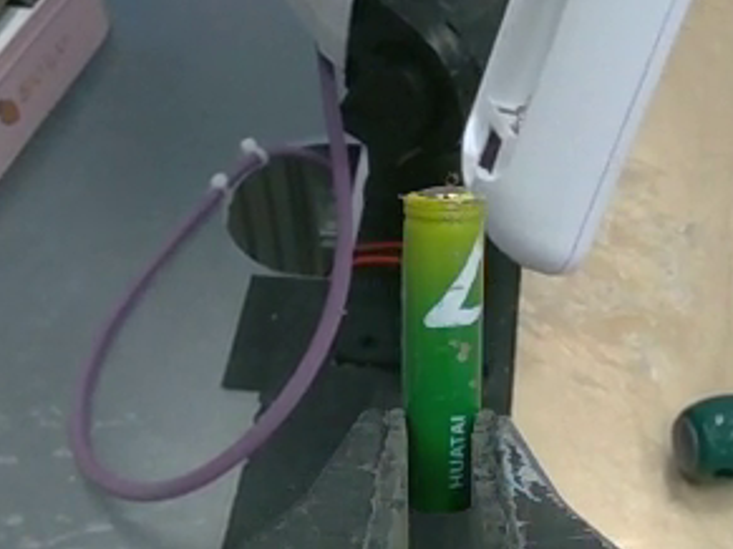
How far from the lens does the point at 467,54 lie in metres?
0.421

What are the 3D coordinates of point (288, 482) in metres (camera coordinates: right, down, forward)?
(-0.031, 0.084, 0.452)

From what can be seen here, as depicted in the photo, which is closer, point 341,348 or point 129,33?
point 341,348

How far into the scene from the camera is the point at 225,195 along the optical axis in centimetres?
56.2

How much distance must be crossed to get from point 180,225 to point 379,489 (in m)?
0.451

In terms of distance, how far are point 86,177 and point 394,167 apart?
188 mm

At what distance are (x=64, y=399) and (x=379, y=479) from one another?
40.0 cm

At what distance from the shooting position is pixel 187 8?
67.7 centimetres

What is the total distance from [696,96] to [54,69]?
1.159 ft

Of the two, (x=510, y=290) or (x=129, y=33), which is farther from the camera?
(x=129, y=33)

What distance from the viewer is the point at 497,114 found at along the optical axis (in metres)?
0.204

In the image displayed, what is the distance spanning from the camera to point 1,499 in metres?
0.457

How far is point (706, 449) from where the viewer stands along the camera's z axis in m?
0.413

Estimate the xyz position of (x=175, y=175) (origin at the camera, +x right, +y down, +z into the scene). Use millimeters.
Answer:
(-98, -52, 579)

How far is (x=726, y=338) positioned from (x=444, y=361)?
0.373 metres

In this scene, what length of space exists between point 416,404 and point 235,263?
1.302 feet

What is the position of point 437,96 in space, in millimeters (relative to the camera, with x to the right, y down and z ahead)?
(28, -70, 428)

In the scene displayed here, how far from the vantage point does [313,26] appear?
1.564 feet

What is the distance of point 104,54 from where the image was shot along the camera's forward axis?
0.653 metres

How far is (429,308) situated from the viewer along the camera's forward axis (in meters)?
0.140
